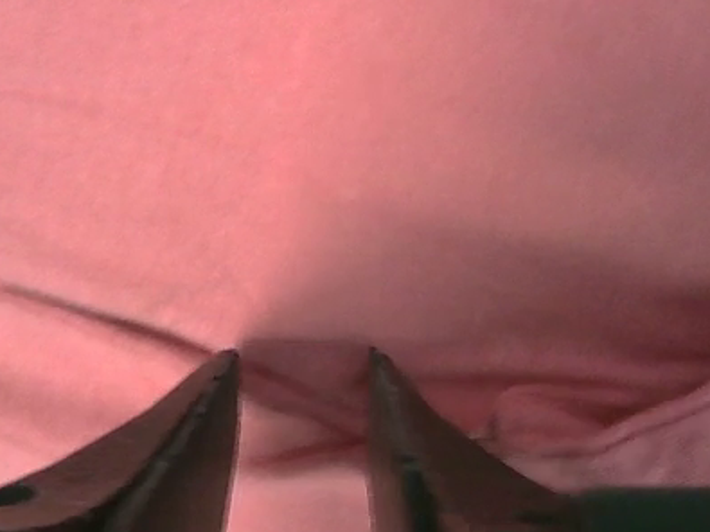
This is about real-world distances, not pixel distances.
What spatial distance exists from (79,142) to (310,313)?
0.06 metres

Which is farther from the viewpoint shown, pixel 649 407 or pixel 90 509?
pixel 649 407

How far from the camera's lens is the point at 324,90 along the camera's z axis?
0.14 m

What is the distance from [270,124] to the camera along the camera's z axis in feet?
0.46

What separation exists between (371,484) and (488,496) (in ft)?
0.27

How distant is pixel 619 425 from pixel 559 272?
34mm

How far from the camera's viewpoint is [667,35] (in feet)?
0.40

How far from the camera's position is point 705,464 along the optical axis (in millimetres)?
143

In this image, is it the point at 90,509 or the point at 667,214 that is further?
the point at 667,214

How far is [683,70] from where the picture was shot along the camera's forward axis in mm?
125

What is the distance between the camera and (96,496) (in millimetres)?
74

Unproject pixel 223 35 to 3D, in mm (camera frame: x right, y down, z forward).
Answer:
(-25, -44, 135)

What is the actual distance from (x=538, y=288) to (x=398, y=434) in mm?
55

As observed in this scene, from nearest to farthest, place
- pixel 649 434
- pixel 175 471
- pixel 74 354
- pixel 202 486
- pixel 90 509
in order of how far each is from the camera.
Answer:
pixel 90 509 → pixel 175 471 → pixel 202 486 → pixel 649 434 → pixel 74 354

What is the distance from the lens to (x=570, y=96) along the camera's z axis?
0.13 meters

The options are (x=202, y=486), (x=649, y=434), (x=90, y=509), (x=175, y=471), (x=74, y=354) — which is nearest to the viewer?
(x=90, y=509)

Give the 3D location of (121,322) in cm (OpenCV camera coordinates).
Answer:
(-5.5, 1.3, 16.3)

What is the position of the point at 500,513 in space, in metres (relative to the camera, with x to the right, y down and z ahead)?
(0.014, 0.024, 0.070)

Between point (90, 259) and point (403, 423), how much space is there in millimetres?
89

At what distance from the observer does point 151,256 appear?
15.4cm

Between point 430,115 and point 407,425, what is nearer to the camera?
point 407,425

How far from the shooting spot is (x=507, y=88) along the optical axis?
0.13 m

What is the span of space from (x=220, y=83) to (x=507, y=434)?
0.301 feet
